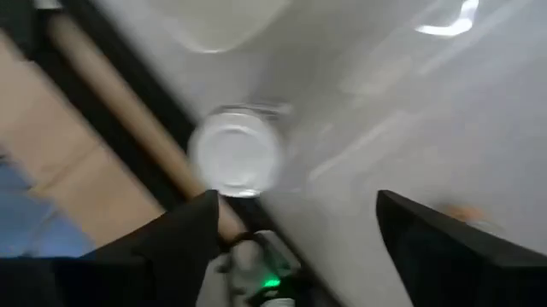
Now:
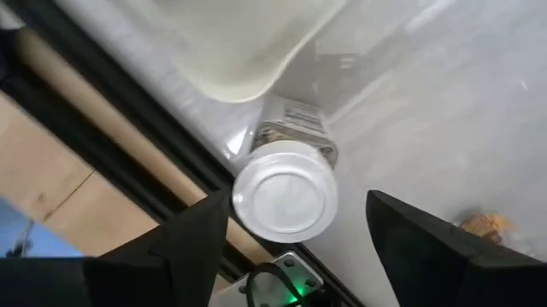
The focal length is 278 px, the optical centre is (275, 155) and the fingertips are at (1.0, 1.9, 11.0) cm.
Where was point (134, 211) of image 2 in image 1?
[129, 187]
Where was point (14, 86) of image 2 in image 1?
[42, 58]
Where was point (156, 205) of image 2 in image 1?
[148, 179]
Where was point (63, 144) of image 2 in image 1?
[77, 115]
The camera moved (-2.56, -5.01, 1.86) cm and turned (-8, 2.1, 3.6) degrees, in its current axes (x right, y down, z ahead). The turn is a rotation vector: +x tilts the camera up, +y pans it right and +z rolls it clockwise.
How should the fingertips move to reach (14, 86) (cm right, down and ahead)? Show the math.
Match in image 1: (42, 58)
Lens distortion: small
With the camera's turn undone = (42, 58) rotated by (8, -2.1, -3.6) degrees = (2, 25)
Parallax in y = 25 - 86 = -61 px
Pixels from centre = 25 - 155 = -130 px
Depth = (focal length * move down - pixels from centre * move ahead) / parallax = (278 * (-5.01) - (-130) * 1.86) / (-61) = (-1392.78 - (-241.8)) / (-61) = -1150.98 / (-61) = 18.9 cm
Right of the camera ~ -18.0 cm
Down from the camera ~ -4.8 cm
Offset = (right, down, depth) - fingertips = (-18.0, -4.8, 18.9) - (1.0, 1.9, 11.0) = (-19.0, -6.7, 7.9) cm
Between the fingers? no
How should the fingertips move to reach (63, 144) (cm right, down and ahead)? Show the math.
Match in image 1: (77, 115)
Lens distortion: small
With the camera's turn undone = (77, 115) rotated by (8, -2.1, -3.6) degrees = (52, 86)
Parallax in y = 86 - 144 = -58 px
Pixels from centre = 86 - 155 = -69 px
Depth = (focal length * move down - pixels from centre * move ahead) / parallax = (278 * (-5.01) - (-69) * 1.86) / (-58) = (-1392.78 - (-128.34)) / (-58) = -1264.44 / (-58) = 21.8 cm
Right of the camera ~ -16.9 cm
Down from the camera ~ -0.9 cm
Offset = (right, down, depth) - fingertips = (-16.9, -0.9, 21.8) - (1.0, 1.9, 11.0) = (-17.9, -2.8, 10.8) cm
Between the fingers? no
